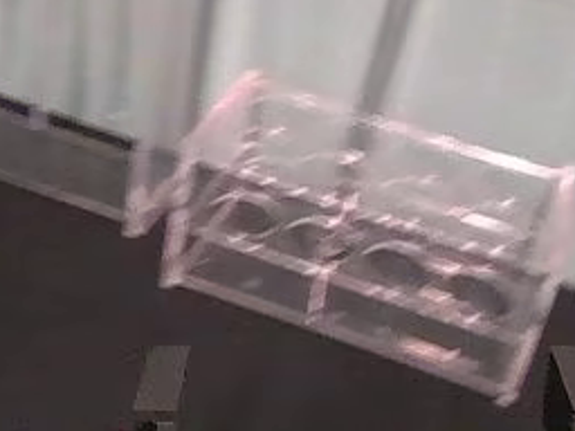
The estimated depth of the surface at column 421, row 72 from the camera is four hundred nine millimetres.
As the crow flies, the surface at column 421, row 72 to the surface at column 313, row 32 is fifty-five millimetres.
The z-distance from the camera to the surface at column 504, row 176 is four hundred eighteen millimetres.
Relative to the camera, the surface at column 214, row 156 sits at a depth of four hundred thirteen millimetres.
